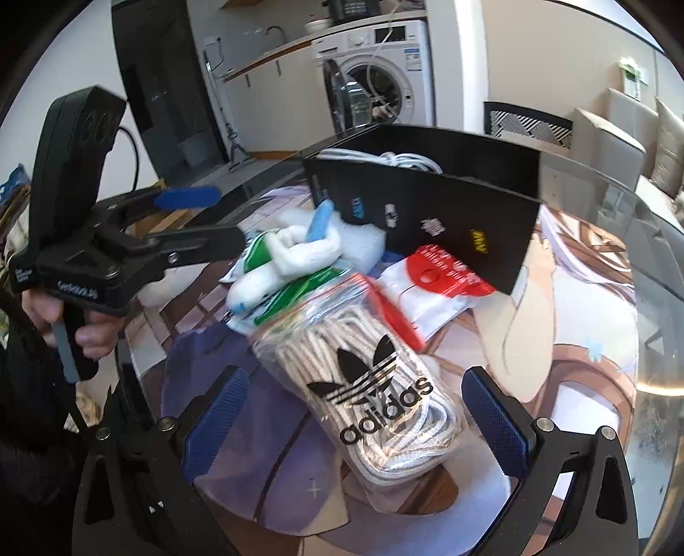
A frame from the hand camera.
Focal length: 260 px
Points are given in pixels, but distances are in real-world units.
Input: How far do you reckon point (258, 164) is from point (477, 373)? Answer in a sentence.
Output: Taking depth into account, point (258, 164) and point (477, 373) are 228.8 centimeters apart.
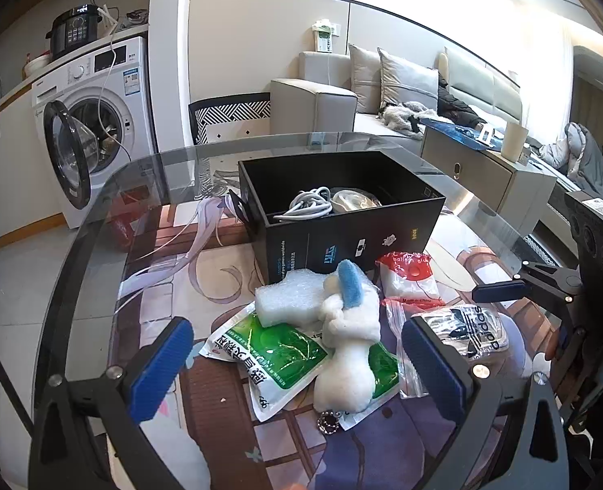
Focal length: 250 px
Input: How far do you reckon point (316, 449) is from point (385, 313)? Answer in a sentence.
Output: Taking depth into account, point (316, 449) and point (385, 313) are 12.3 centimeters apart.
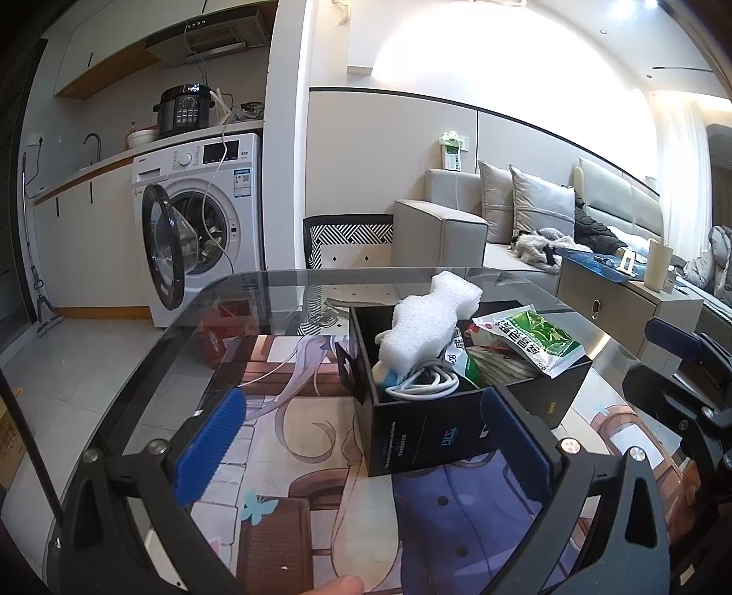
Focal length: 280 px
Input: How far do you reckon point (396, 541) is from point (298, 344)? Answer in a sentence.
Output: Taking depth into account, point (396, 541) and point (298, 344) are 23.6 centimeters apart.
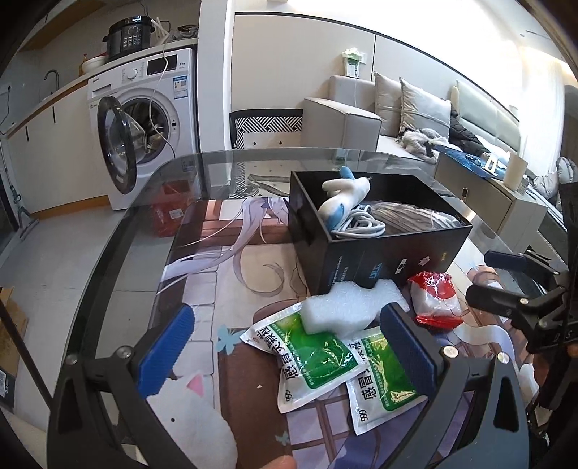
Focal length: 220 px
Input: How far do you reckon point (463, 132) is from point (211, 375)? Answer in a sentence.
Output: Taking depth into account, point (463, 132) and point (211, 375) are 194.2 centimeters apart.
